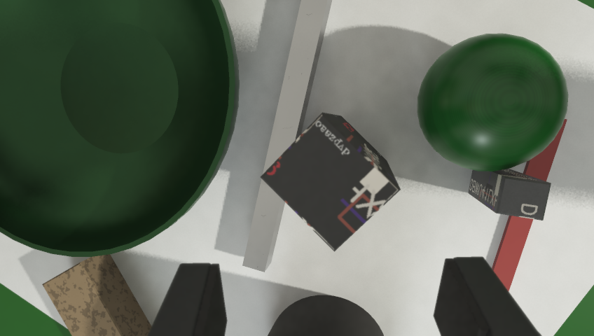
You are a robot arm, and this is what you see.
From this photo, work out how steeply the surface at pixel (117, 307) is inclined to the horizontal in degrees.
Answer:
90
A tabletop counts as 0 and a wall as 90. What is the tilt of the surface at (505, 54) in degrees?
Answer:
36
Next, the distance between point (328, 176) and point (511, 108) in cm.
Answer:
8.7
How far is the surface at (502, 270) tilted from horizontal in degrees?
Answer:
0
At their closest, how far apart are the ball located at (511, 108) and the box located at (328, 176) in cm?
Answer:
2.3
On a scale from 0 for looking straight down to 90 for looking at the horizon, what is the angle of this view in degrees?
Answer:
12
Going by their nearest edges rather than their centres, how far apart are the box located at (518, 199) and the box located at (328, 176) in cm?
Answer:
4.9
